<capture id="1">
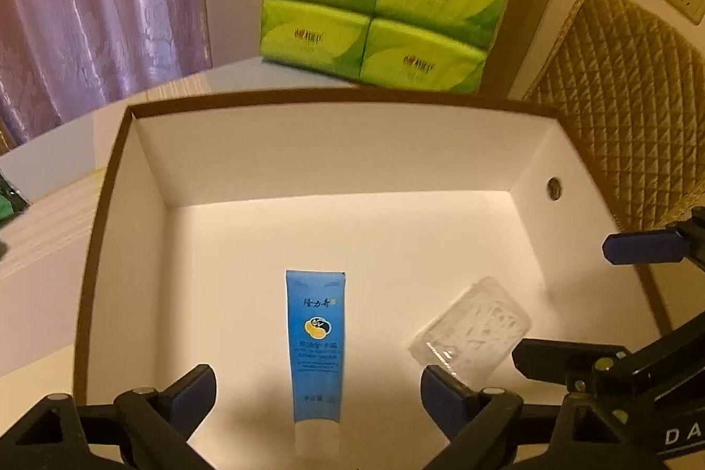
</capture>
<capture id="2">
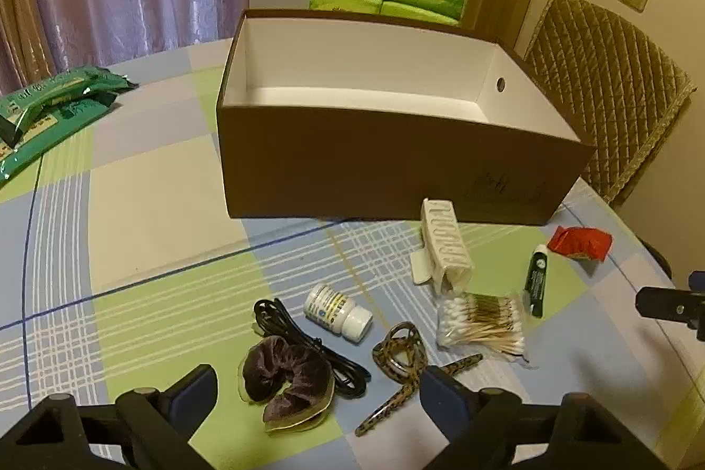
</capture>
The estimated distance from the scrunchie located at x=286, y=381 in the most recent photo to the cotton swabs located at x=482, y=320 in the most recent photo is 6 in.
